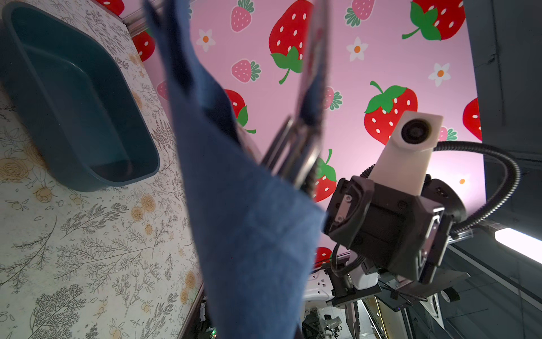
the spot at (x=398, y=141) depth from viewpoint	7.3 in
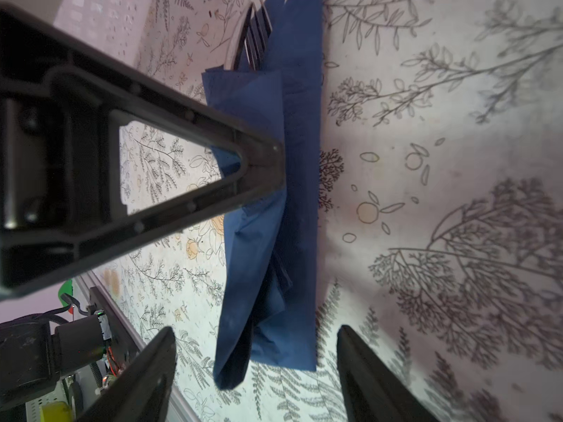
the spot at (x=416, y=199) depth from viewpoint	3.9 in
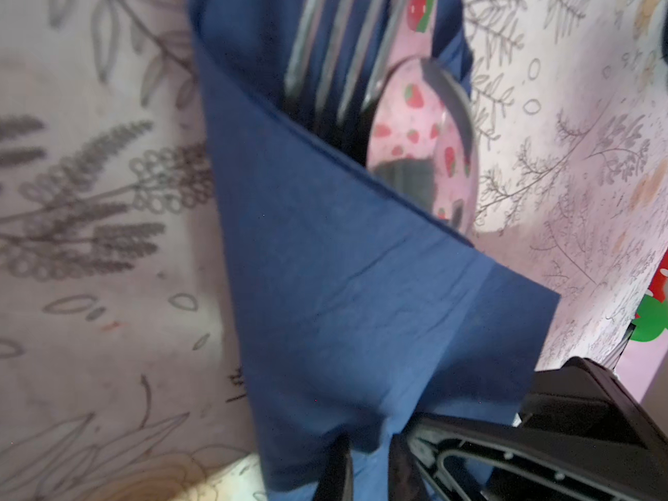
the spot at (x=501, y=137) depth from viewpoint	4.2 in
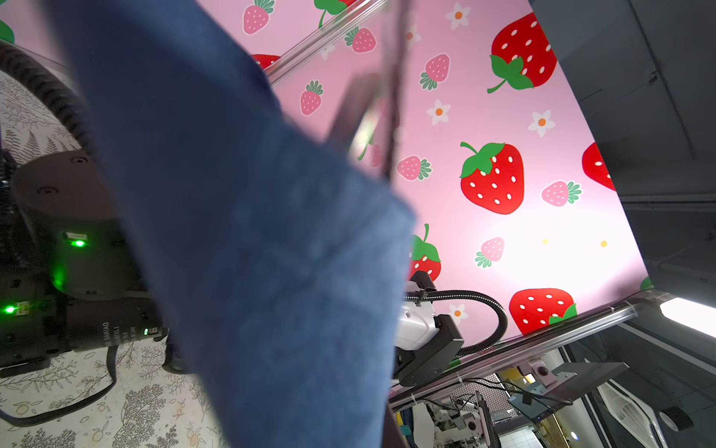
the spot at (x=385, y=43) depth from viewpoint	27.2 in
